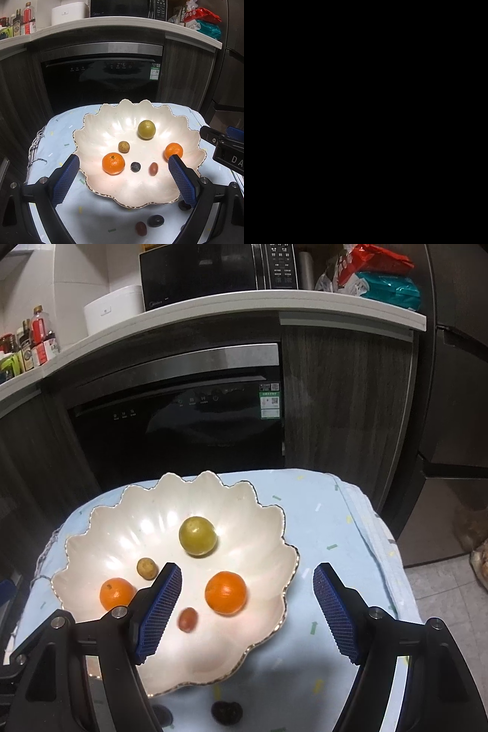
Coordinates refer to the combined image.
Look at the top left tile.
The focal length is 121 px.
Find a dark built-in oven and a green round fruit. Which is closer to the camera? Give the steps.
Dark built-in oven: at (101, 77), depth ≈ 52.6 cm
Green round fruit: at (146, 129), depth ≈ 29.1 cm
Depths: 29.1 < 52.6
Closer: green round fruit
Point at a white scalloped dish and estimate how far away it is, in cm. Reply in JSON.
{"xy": [105, 126], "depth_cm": 31.2}
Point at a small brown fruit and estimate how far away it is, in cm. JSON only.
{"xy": [124, 147], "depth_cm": 26.6}
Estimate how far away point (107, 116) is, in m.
0.319
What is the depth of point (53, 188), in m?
0.060
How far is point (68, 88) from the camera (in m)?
0.545
